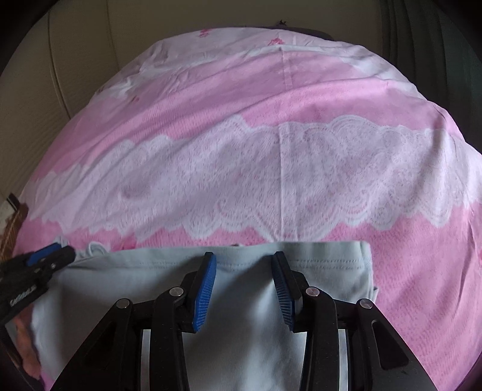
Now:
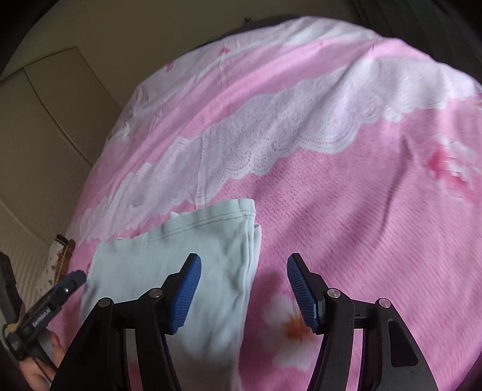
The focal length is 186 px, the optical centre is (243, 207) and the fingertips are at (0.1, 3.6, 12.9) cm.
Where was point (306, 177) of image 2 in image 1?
[420, 247]
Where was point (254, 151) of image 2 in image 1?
[372, 193]
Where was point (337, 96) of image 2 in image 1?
[440, 167]
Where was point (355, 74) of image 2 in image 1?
[445, 147]
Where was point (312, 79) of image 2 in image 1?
[410, 130]
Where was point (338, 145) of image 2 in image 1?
[441, 220]
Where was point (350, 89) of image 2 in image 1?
[445, 163]
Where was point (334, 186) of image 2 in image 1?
[433, 259]
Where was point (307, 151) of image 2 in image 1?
[424, 218]
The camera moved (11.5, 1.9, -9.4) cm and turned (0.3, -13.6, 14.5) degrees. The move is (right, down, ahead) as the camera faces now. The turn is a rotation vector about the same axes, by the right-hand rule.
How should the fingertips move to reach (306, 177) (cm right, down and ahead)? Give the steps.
In image 1: (420, 247)
Lens distortion: too large to triangulate
Estimated depth ≈ 15.2 cm
Right of the camera ≈ 5.5 cm
Down from the camera ≈ -2.5 cm
Offset = (right, down, depth) - fingertips = (5.5, -2.5, 15.2) - (0.1, 3.6, 12.9) = (5.4, -6.1, 2.3) cm
Between the fingers? no
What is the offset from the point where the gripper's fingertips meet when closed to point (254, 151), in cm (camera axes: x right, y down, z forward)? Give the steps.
In image 1: (372, 193)
Lens distortion: too large to triangulate
Estimated depth ≈ 19.2 cm
Right of the camera = (x - centre x) × depth / focal length = (254 - 243) × 19.2 / 186 = 1.1 cm
Down from the camera = (y - centre y) × depth / focal length = (151 - 207) × 19.2 / 186 = -5.8 cm
Offset = (right, down, depth) - fingertips = (1.1, -5.8, 19.2) - (0.1, 3.6, 12.9) = (1.0, -9.4, 6.3) cm
Between the fingers? no
